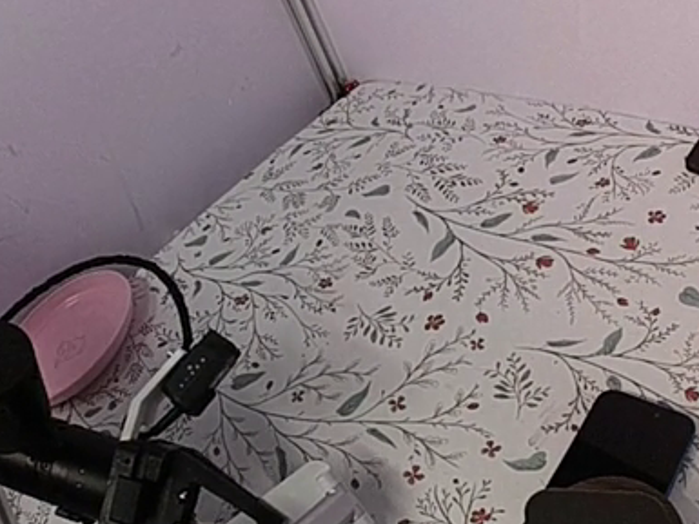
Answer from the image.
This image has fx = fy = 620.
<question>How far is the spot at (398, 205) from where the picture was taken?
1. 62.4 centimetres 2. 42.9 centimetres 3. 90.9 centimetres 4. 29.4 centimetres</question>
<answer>1</answer>
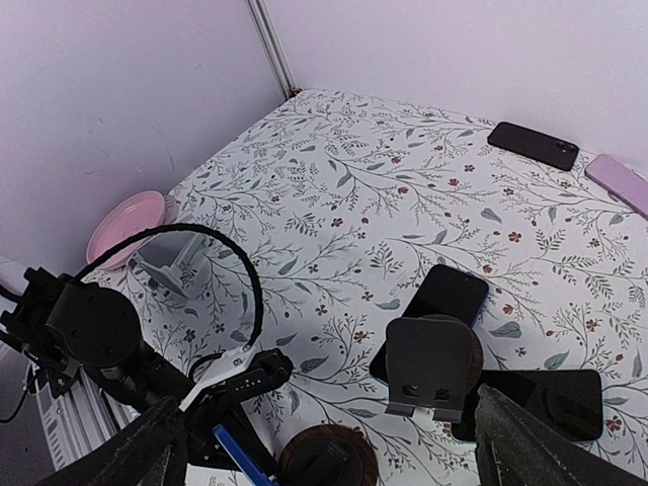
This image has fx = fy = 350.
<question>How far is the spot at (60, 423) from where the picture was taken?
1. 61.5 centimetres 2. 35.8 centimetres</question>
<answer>2</answer>
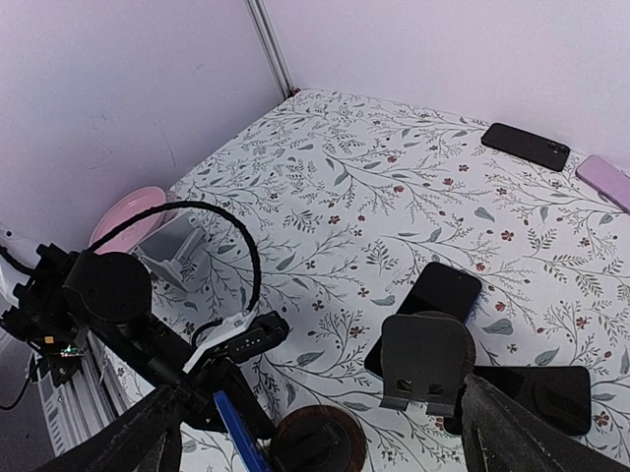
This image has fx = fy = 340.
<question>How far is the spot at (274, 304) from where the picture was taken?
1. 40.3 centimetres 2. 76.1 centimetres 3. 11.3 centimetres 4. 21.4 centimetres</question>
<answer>1</answer>
